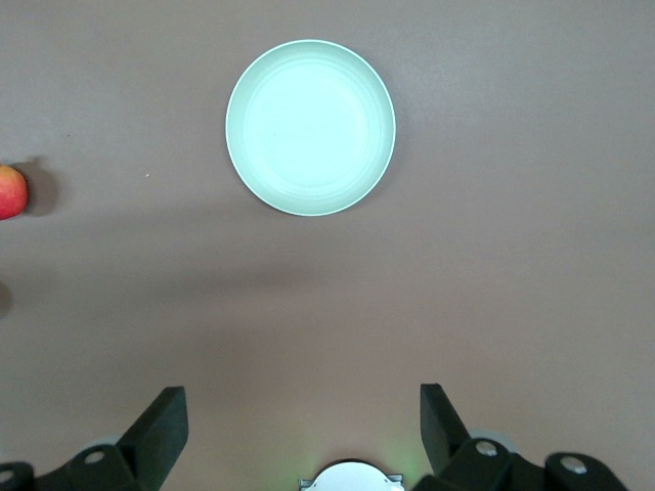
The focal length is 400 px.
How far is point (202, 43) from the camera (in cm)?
51.3
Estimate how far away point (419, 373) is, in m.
0.633
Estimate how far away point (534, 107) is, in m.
0.526
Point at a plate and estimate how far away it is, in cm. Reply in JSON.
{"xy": [310, 122], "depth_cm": 53.2}
